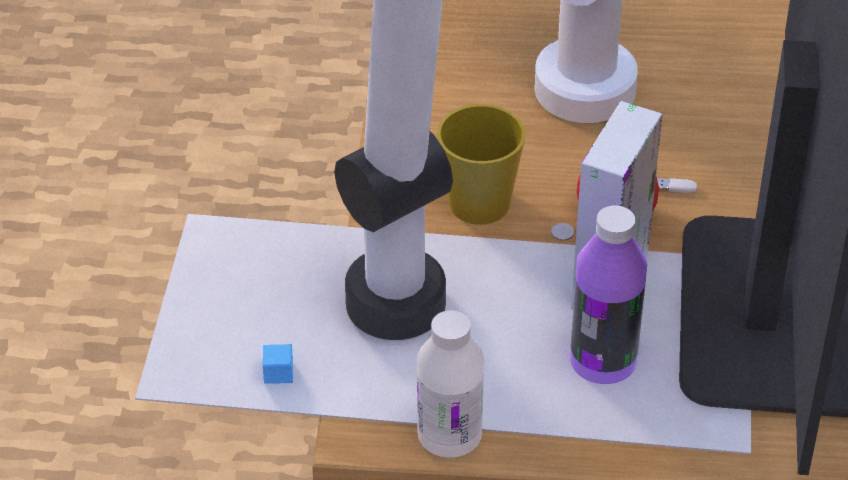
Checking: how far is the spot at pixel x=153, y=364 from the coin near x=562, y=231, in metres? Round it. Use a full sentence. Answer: The estimated distance from the coin near x=562, y=231 to the spot at pixel x=153, y=364 is 0.4 metres.
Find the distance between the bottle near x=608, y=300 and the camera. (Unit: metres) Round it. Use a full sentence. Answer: Along the camera's viewing axis, the bottle near x=608, y=300 is 1.6 metres out.
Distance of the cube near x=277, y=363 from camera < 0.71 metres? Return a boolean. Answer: False
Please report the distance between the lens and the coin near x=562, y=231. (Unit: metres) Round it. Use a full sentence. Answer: The z-distance from the camera to the coin near x=562, y=231 is 1.8 metres.
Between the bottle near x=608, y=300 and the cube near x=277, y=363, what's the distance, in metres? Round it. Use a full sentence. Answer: distance from the bottle near x=608, y=300 to the cube near x=277, y=363 is roughly 0.3 metres
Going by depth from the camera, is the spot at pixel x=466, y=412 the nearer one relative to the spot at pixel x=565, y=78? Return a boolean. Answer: True
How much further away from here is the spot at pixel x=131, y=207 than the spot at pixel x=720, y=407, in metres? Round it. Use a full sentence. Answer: From the camera, the spot at pixel x=131, y=207 is more distant than the spot at pixel x=720, y=407 by 1.1 metres.
